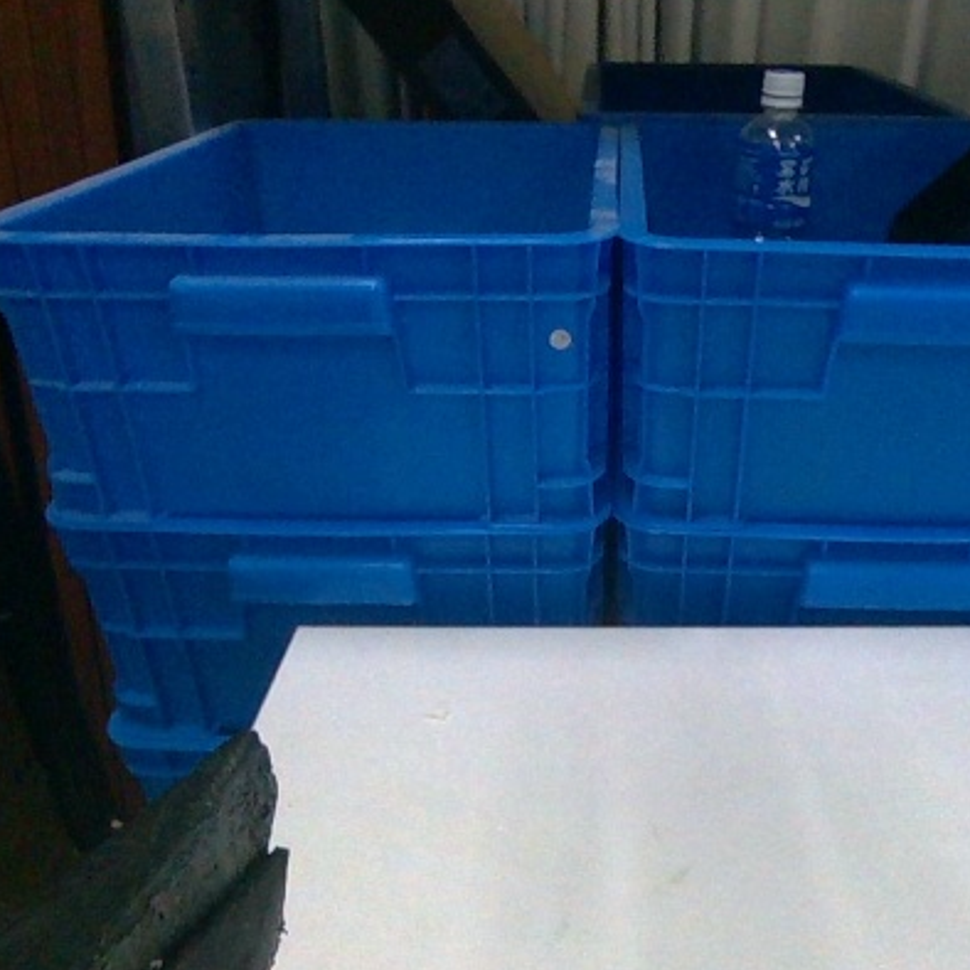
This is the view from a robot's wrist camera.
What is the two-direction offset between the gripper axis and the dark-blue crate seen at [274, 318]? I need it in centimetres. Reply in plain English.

It's 16.2 centimeters left and 7.5 centimeters down in the gripper's frame.

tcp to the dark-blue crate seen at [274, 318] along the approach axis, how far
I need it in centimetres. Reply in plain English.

About 38.2 centimeters, forward only.

